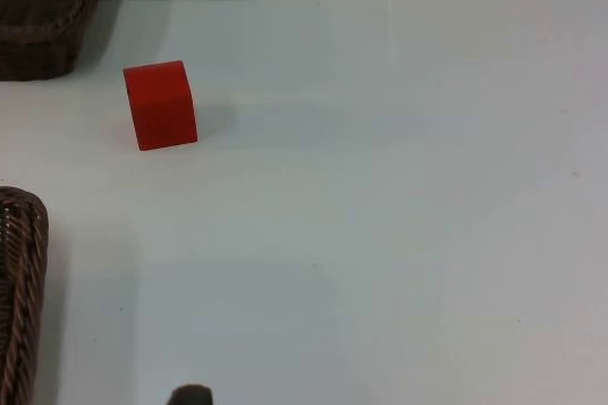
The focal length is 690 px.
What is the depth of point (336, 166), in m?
0.547
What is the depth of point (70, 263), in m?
0.495
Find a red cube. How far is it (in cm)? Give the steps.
Location: (160, 104)
Edge pixels: (154, 64), (169, 146)
Size in pixels = sqrt((169 - 154)**2 + (146 - 64)**2) = 83 px
Actual size ~ 6.6 cm
Distance from the camera = focal length * actual size / size in pixels = 690 * 6.6 / 83 = 54.9 cm
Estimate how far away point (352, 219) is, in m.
0.510
